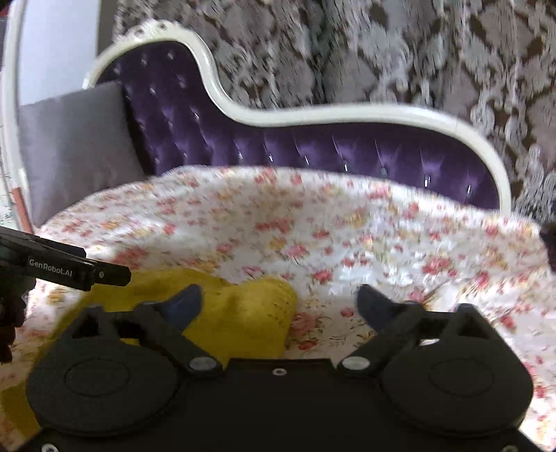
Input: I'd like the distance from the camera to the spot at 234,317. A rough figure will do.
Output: Around 176 mm
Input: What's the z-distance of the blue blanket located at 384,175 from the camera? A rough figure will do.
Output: No blue blanket in view
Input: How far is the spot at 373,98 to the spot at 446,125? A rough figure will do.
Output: Around 170 mm
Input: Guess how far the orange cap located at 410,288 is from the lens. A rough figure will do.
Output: No orange cap visible
